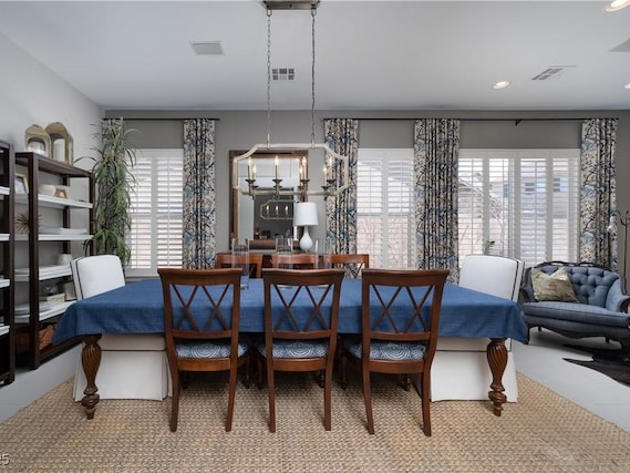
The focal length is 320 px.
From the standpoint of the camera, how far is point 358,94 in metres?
4.05

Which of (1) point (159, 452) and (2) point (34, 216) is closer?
(1) point (159, 452)

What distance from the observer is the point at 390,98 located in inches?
164

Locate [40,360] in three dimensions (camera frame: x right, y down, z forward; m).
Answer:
(-2.40, 1.08, 2.71)

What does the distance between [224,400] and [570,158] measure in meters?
5.38

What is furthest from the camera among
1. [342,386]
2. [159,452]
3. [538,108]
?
[538,108]

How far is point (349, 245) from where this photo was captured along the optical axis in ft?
14.7

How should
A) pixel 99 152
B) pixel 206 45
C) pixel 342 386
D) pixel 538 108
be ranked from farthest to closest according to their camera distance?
1. pixel 538 108
2. pixel 99 152
3. pixel 206 45
4. pixel 342 386

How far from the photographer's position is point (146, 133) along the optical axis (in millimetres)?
4430

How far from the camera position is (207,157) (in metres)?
4.40

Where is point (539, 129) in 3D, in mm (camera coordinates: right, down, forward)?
(3150, -1511, 4697)

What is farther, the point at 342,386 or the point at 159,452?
the point at 342,386

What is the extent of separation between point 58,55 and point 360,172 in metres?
3.60

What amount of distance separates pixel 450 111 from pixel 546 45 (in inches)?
61.6

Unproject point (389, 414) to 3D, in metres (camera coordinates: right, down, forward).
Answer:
(0.45, 1.10, 2.02)

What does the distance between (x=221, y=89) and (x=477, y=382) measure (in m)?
3.86

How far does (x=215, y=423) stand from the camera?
74.4 inches

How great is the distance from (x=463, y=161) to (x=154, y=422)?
4634mm

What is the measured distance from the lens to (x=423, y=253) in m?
4.50

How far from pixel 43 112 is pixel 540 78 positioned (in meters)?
5.38

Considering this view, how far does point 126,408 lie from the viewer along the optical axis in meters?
2.01

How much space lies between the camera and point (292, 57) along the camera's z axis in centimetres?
315

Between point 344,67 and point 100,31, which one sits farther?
point 344,67
